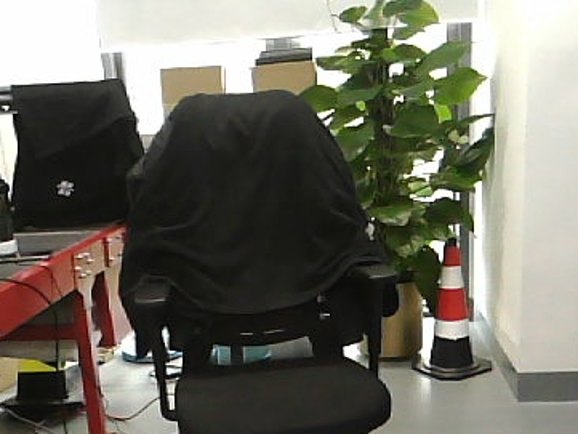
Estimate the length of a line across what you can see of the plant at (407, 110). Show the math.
Actual span ~ 99.0 cm
Edges: (353, 6), (468, 228)
Apparent span = sqrt((468 - 353)**2 + (228 - 6)**2) = 250 px
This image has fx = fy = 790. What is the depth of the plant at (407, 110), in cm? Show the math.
Depth = focal length * actual span / apparent span = 790 * 99.0 / 250 = 312.8 cm
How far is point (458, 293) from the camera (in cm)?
295.5
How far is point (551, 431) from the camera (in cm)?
247.8
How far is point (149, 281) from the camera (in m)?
1.988
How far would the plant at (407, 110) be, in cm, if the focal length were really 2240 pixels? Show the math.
Depth = focal length * actual span / apparent span = 2240 * 99.0 / 250 = 887.0 cm
